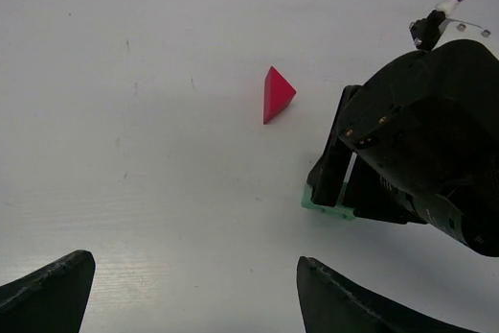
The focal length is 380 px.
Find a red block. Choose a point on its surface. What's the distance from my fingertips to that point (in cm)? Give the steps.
Where the fingertips would meet: pixel (192, 262), depth: about 14.9 cm
Red block: pixel (279, 94), depth: about 40.7 cm
Forward = object depth - fingertip depth = 40.7 - 14.9 = 25.8 cm
Right of the fingertips: about 8.3 cm
Down from the fingertips: about -15.3 cm
Straight-line distance = sqrt(forward^2 + right^2 + down^2) = sqrt(25.8^2 + 8.3^2 + (-15.3)^2) = 31.1 cm
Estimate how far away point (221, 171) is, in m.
0.41
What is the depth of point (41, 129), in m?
0.39
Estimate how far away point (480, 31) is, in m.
0.27
